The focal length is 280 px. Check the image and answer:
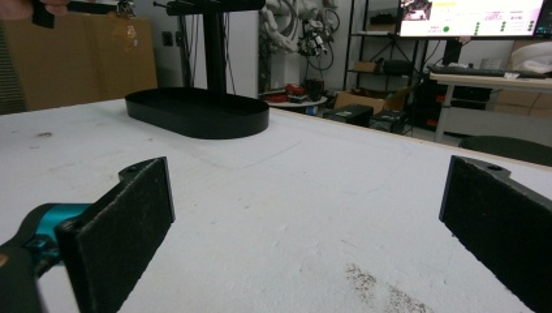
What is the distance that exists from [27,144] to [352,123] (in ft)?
5.055

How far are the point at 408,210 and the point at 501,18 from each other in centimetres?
155.6

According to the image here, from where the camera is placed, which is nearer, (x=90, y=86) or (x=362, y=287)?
(x=362, y=287)

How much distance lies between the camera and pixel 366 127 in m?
1.851

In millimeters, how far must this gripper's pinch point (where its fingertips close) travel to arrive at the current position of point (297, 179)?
180

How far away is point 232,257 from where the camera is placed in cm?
18.7

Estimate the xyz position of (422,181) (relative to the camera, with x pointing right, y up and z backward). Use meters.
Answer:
(0.151, -0.026, -0.289)

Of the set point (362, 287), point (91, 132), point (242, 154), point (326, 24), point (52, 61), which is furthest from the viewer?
point (326, 24)

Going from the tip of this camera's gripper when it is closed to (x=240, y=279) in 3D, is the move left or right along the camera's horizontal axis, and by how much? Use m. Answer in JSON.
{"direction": "left", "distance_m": 0.030}

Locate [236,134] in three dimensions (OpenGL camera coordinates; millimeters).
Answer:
(-55, 31, -400)

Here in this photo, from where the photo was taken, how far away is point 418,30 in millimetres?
1474

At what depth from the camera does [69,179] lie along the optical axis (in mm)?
283

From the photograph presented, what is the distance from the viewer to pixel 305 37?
2.763 m

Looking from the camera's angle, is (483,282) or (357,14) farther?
(357,14)

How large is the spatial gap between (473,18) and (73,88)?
1.873 meters

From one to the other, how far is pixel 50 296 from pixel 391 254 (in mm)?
208

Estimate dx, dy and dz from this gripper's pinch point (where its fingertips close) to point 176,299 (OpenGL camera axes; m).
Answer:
(-0.064, -0.071, -0.044)

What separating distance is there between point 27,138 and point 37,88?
1.054 metres

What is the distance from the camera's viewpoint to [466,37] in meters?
1.379

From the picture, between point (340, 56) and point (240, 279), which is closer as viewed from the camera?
point (240, 279)

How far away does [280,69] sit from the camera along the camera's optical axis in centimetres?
284.6

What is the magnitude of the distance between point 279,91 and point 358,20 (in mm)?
1121

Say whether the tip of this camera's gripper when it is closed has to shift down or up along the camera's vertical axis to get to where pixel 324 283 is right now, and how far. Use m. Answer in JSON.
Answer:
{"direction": "down", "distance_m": 0.068}

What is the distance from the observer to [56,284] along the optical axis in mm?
165

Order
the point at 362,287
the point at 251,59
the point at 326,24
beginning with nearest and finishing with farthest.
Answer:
the point at 362,287 → the point at 251,59 → the point at 326,24

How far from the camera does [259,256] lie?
18.9 centimetres

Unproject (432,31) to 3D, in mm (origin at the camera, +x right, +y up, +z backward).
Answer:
(812, 644, -1445)
